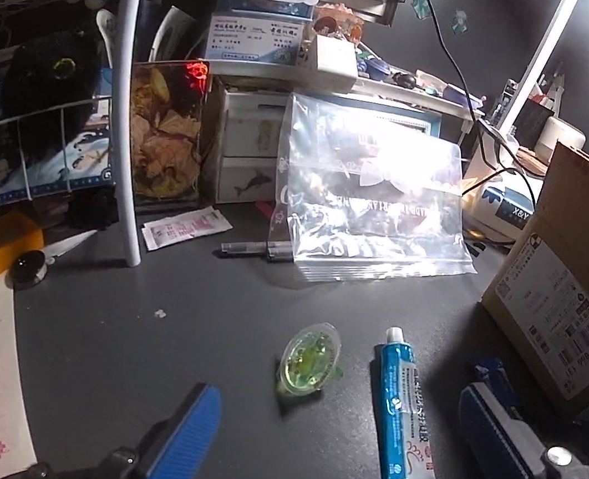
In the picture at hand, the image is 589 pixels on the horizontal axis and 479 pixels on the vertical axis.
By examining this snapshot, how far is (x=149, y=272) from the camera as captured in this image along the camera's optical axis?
27.3 centimetres

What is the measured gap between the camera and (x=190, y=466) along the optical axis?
0.078 meters

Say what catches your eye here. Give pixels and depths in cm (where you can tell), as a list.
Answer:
- clear zip bag (375, 207)
- small green jelly cup (307, 365): 19.8 cm
- white wire rack (9, 140)

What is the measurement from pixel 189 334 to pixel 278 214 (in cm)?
13.7

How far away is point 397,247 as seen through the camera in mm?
329

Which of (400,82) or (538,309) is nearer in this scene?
(538,309)

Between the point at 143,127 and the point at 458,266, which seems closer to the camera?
the point at 143,127

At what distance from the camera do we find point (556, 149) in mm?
200

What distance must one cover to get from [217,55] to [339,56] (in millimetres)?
118

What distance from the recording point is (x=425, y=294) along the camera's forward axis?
0.995 ft

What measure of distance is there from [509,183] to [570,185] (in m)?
0.236

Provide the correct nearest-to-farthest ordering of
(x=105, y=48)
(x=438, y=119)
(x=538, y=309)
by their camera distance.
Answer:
(x=538, y=309)
(x=105, y=48)
(x=438, y=119)

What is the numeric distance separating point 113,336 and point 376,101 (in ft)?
1.086

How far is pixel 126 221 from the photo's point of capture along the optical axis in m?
0.251

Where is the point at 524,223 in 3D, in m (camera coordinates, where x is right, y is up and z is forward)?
(0.299, 0.032, 0.375)

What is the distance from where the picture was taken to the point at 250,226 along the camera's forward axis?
0.348 m

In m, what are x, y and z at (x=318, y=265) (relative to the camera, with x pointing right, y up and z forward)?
(0.020, -0.022, 0.289)

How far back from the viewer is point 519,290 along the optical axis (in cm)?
25.2
